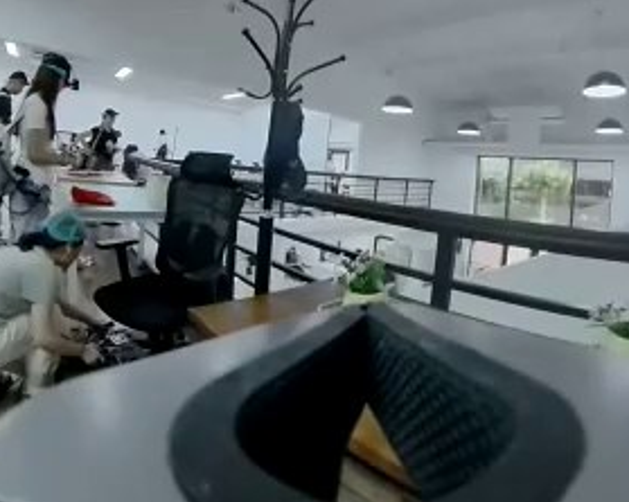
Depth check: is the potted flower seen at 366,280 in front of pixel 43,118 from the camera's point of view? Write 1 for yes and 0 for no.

1

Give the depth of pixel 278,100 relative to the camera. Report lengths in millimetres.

975 millimetres

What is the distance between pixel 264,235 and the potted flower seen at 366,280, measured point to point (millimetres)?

372 millimetres

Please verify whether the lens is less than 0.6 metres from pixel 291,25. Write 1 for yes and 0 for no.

0

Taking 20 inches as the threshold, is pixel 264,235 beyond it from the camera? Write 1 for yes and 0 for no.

1

